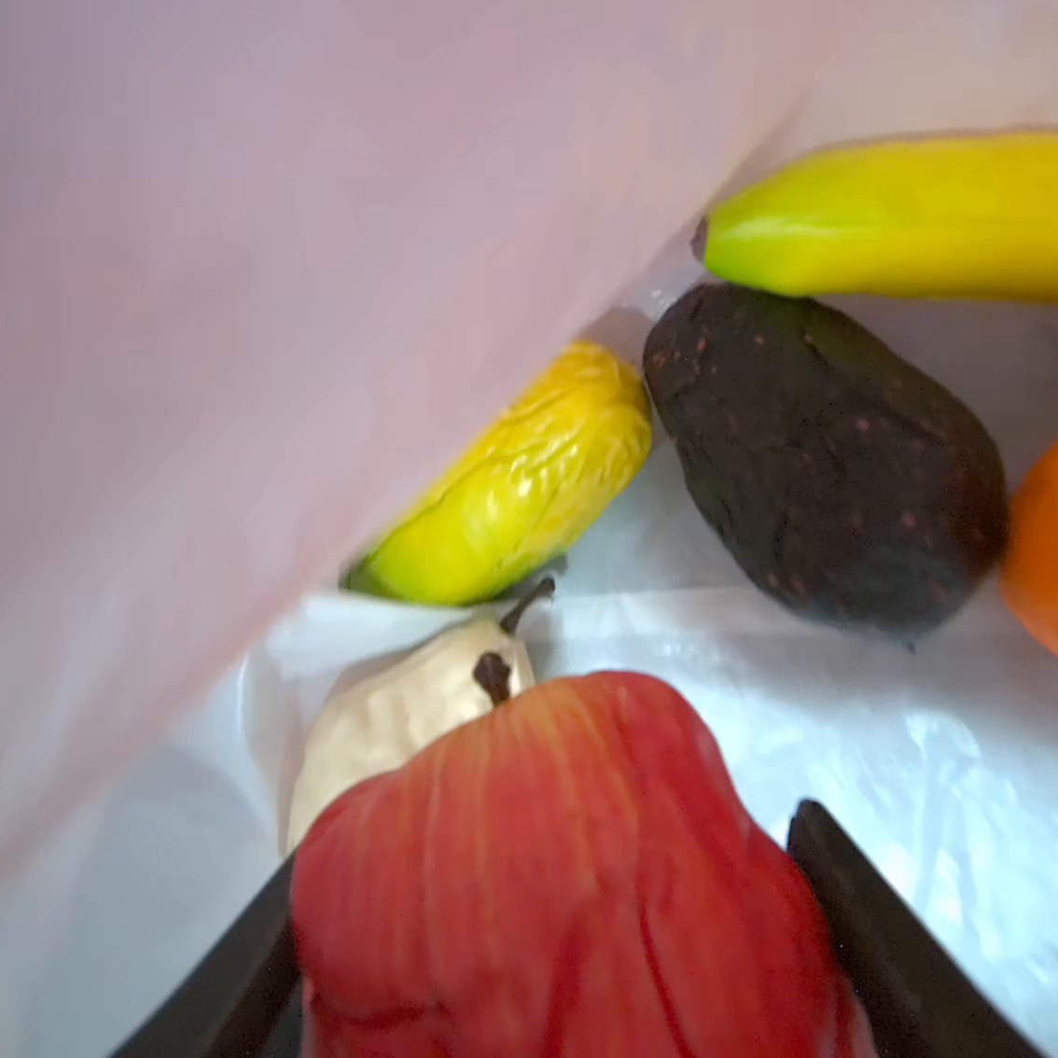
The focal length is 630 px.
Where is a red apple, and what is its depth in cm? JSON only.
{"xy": [553, 915], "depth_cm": 6.4}
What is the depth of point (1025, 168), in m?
0.12
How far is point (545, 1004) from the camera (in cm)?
6.0
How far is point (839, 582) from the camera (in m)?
0.12
